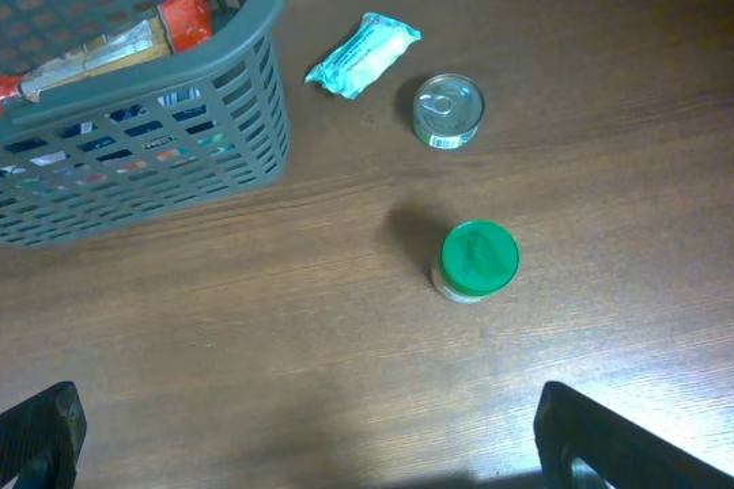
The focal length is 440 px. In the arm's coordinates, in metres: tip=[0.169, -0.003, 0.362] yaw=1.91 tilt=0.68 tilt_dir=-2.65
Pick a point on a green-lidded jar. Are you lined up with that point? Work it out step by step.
Green-lidded jar: pixel (476, 264)
Where the gripper would land if lowered straight down: (357, 362)
Error right in the image ≈ 0.106 m
Error up in the image ≈ 0.085 m
Image right, in the arm's axes = (cos(yaw), sin(yaw)) = (cos(1.91), sin(1.91)) = (-0.333, 0.943)
Image up, in the arm's axes = (-sin(yaw), cos(yaw)) = (-0.943, -0.333)
Move = error right × image right + error up × image up = 0.106 × (-0.333, 0.943) + 0.085 × (-0.943, -0.333) = (-0.115, 0.072) m
Target = tip + move = (0.169, -0.003) + (-0.115, 0.072) = (0.054, 0.069) m
Length of the move = √((-0.115)² + 0.072²) = 0.136 m
Lined up (within 0.02 m)? 0.136 ≥ 0.02, so no
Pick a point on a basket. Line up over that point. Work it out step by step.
Basket: pixel (154, 137)
Where the gripper would land if lowered straight down: (357, 362)
Error right in the image ≈ -0.136 m
Error up in the image ≈ 0.159 m
Image right, in the arm's axes = (cos(yaw), sin(yaw)) = (cos(1.91), sin(1.91)) = (-0.333, 0.943)
Image up, in the arm's axes = (-sin(yaw), cos(yaw)) = (-0.943, -0.333)
Move = error right × image right + error up × image up = -0.136 × (-0.333, 0.943) + 0.159 × (-0.943, -0.333) = (-0.105, -0.181) m
Target = tip + move = (0.169, -0.003) + (-0.105, -0.181) = (0.064, -0.184) m
Length of the move = √((-0.105)² + (-0.181)²) = 0.209 m
Already lined up (within 0.02 m)? 0.209 ≥ 0.02, so no
